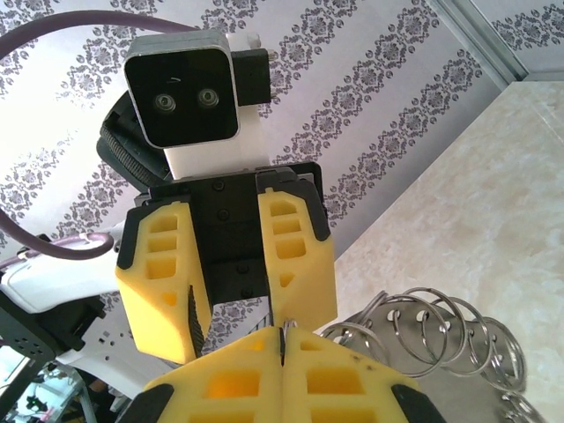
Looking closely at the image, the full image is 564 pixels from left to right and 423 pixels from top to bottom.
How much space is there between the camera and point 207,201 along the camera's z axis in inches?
6.69

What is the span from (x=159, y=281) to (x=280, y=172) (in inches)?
3.11

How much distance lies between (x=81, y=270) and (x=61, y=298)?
0.060 meters

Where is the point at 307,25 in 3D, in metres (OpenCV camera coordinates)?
(0.046, -0.350, 0.637)

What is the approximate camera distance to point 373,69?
669mm

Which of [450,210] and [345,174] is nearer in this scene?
[450,210]

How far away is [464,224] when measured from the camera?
50.5 centimetres

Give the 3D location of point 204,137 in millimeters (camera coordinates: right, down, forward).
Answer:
(-35, -35, 157)

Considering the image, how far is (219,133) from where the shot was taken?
0.516 feet

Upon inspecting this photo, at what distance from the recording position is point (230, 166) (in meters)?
0.176

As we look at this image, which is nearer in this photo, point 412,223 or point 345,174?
point 412,223

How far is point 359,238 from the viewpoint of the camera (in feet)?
2.394

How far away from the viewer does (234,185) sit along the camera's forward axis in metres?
0.169

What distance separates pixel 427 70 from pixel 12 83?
796 mm

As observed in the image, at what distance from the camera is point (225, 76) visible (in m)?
0.141

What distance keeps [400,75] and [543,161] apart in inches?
12.52

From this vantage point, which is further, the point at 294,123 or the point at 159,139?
the point at 294,123

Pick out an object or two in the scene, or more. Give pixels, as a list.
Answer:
- keyring (441, 339)
